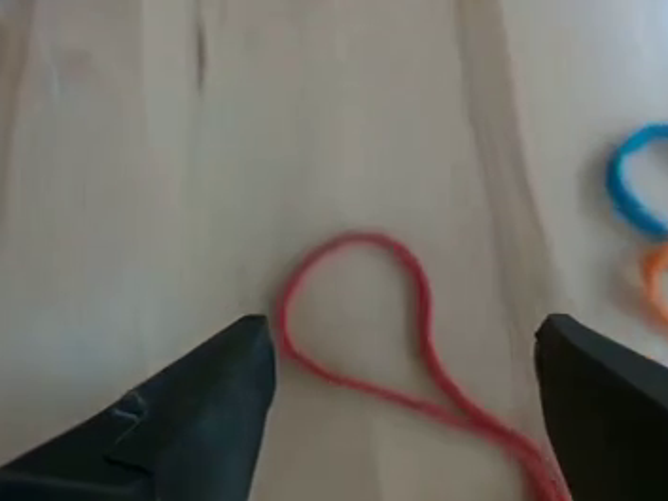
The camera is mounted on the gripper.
- depth of the spot at [27, 178]: 12.7 cm
- the spot at [532, 339] depth estimate: 14.1 cm
- the spot at [424, 87] distance to camera: 14.7 cm
- the spot at [464, 309] z distance from camera: 13.9 cm
- the spot at [152, 220] camera depth: 13.0 cm
- the spot at [426, 27] z-depth: 14.9 cm
